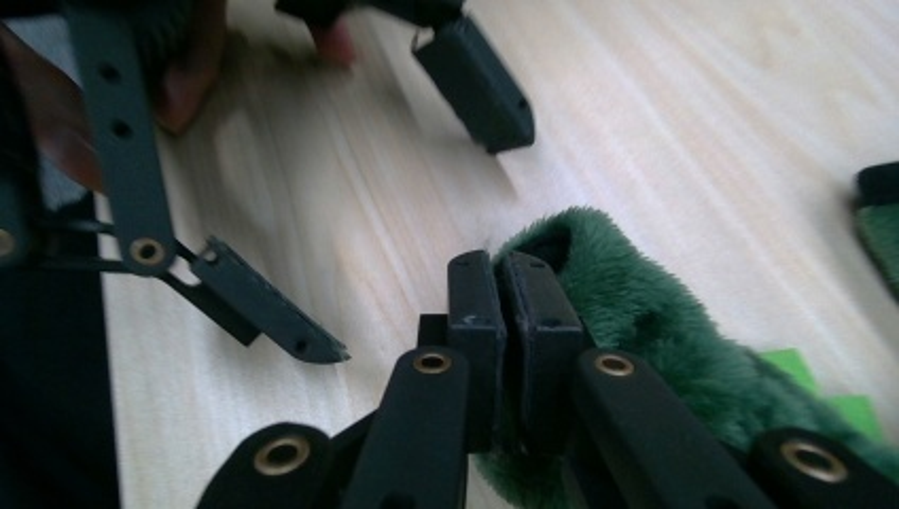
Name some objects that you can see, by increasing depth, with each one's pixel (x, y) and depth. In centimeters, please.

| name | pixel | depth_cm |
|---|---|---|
| dark green fabric object | [626, 300] | 9.5 |
| dark green fabric object | [878, 225] | 12.6 |

